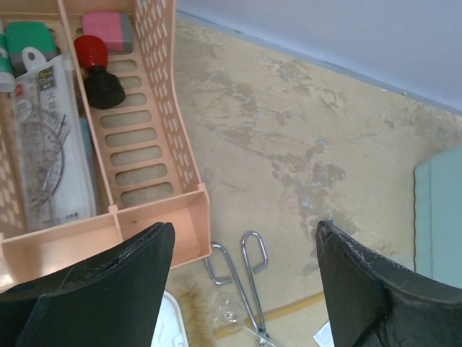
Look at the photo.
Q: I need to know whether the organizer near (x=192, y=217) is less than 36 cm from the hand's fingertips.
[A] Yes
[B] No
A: [A] Yes
